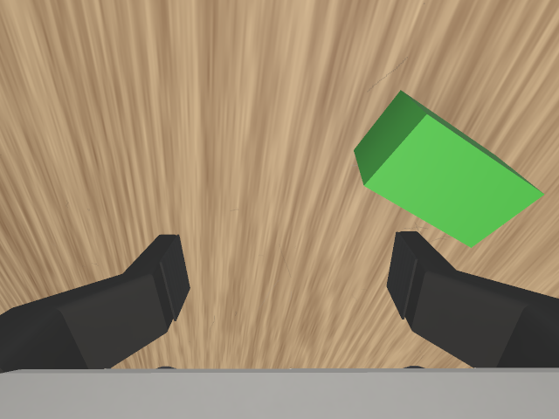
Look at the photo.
Measured from the camera, the farther of the block at (440,173) and the spot at pixel (194,92) is the spot at pixel (194,92).
Looking through the camera, the spot at pixel (65,109) is about 16.1 centimeters away.
Between the spot at pixel (79,223) and the spot at pixel (311,174), the one closer to the camera is the spot at pixel (311,174).
The distance from the camera to the spot at pixel (29,9) is 13.4 centimeters.
The actual distance between the block at (440,173) and the spot at pixel (443,40) is close to 5.9 centimeters.
In the real scene, the spot at pixel (79,223) and the spot at pixel (29,9) are separated by 13.2 centimeters, point to point.
